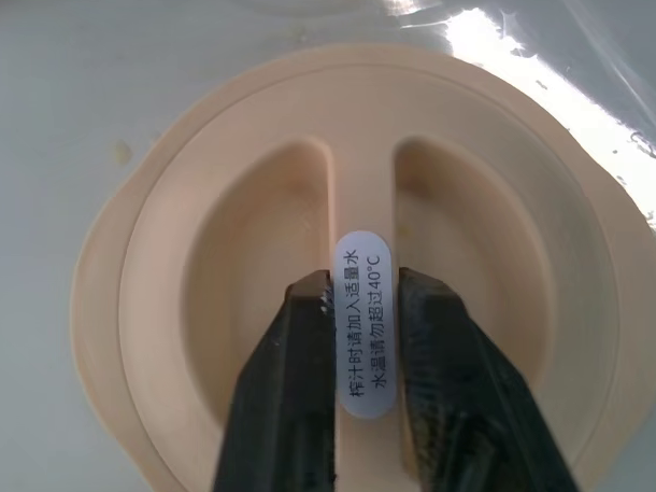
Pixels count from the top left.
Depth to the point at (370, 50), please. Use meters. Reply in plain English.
0.112 m, roughly.
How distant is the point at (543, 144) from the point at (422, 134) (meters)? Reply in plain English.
approx 0.032 m
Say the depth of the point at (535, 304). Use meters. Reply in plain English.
Around 0.101 m.
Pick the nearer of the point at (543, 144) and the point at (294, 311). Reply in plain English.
It's the point at (294, 311).
